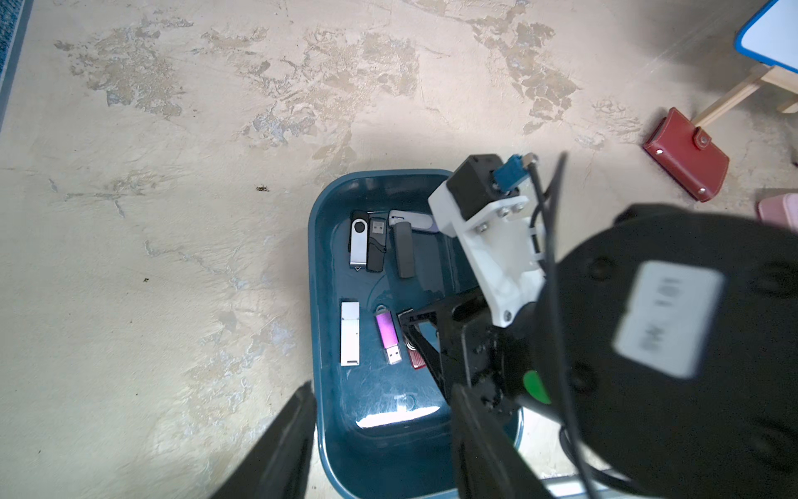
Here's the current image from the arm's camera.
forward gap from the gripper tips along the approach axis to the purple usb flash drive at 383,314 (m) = 0.16
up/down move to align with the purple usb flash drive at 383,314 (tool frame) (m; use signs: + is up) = -0.10
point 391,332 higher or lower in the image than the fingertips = higher
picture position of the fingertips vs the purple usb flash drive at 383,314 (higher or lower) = lower
